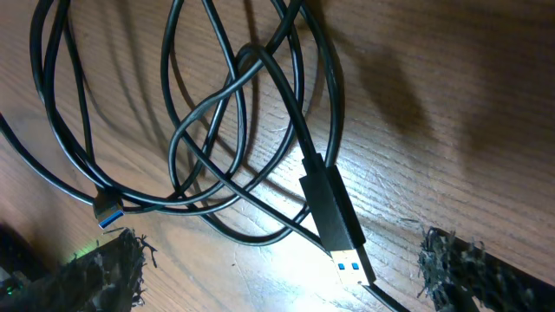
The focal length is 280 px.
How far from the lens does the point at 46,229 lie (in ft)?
1.016

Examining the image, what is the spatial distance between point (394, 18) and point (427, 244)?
9.0cm

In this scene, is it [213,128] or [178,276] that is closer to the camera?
[213,128]

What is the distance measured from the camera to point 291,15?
12.6 centimetres

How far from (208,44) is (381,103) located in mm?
99

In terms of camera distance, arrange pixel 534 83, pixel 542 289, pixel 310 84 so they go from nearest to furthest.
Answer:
pixel 542 289 < pixel 534 83 < pixel 310 84

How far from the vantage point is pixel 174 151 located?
18.0 centimetres

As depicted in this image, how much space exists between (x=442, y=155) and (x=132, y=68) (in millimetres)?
191

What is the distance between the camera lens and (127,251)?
8.5 centimetres

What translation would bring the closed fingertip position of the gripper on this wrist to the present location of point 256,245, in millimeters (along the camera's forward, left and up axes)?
(82, 12, -22)

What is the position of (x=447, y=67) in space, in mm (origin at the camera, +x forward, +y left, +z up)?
(113, -69, 35)

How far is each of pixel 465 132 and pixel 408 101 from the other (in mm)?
26

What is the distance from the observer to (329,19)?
127 mm

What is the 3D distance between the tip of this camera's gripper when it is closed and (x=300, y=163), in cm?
6.6

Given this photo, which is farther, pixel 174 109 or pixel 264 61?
pixel 174 109

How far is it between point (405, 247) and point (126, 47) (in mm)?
207

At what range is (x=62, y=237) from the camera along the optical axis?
29.8 centimetres

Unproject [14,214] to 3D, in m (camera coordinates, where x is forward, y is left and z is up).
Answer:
(0.337, 0.315, -0.072)

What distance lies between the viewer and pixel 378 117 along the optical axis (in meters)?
0.129

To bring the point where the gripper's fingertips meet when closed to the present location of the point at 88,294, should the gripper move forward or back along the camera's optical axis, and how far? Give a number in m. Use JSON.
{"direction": "back", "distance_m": 0.026}

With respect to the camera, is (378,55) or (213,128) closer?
(378,55)

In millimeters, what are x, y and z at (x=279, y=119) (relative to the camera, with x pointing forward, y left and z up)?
(150, -3, 19)

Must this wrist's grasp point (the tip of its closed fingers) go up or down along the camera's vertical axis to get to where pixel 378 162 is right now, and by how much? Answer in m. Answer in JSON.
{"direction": "up", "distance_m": 0.031}

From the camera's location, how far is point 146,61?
0.181m

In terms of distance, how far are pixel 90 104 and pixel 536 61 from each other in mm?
265

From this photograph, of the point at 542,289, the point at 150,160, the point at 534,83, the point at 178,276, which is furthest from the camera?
the point at 178,276

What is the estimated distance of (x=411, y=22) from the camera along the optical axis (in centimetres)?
11.4
